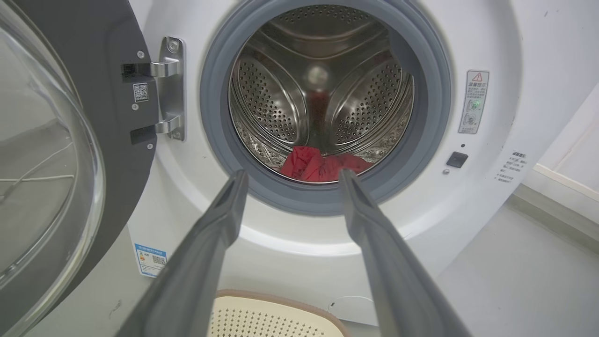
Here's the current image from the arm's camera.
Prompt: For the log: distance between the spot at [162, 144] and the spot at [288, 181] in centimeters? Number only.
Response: 23.1

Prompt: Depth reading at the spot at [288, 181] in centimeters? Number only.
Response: 46.8

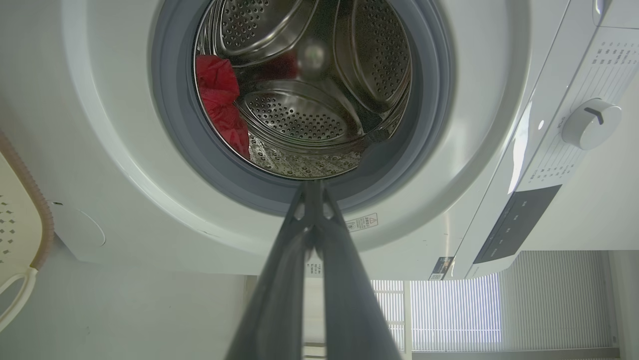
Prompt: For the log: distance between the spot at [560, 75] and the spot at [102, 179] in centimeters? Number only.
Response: 58.0

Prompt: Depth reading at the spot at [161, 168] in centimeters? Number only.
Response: 35.2

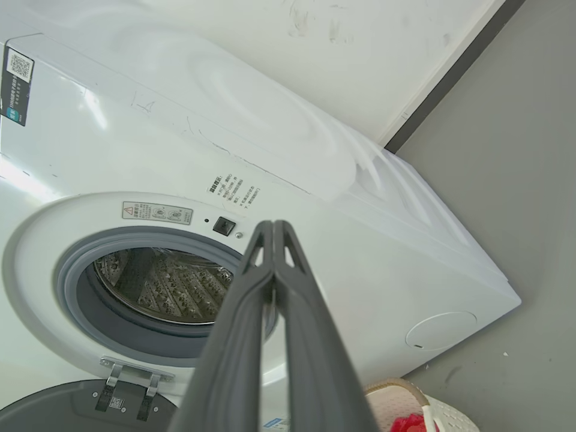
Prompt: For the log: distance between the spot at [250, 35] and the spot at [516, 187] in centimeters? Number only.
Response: 70.6

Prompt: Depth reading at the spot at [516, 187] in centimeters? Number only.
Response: 58.0

